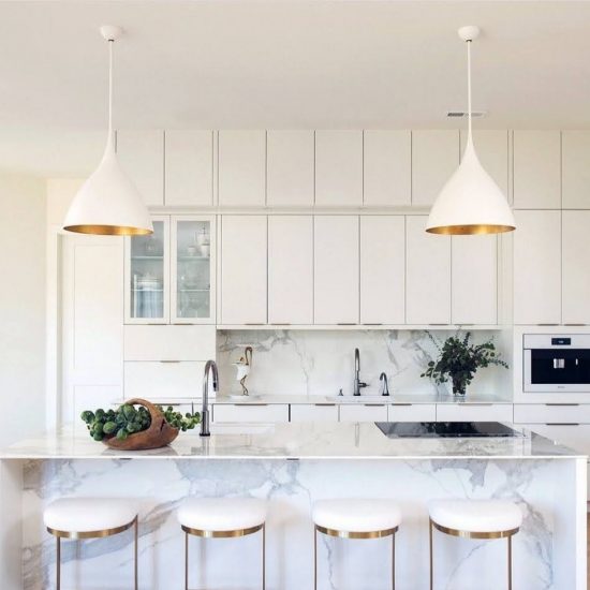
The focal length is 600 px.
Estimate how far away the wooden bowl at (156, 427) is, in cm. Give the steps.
Edges: (105, 440), (174, 440)
Actual span ≈ 29.6 cm
Span in the image = 174 − 105 = 69 px
Depth = focal length × actual span / span in the image = 600 × 29.6 / 69 = 257.4 cm
